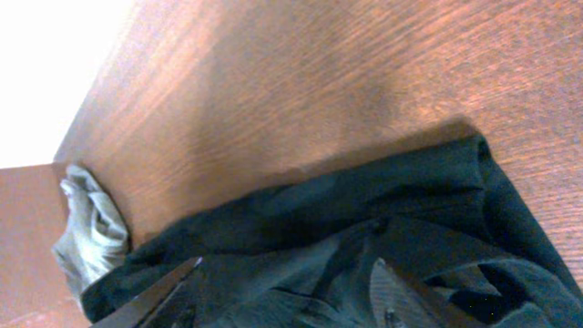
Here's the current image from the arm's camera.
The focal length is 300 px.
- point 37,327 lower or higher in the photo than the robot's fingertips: lower
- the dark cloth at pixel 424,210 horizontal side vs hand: right
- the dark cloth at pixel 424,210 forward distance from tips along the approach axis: 7 cm
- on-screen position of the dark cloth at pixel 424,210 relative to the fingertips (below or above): above
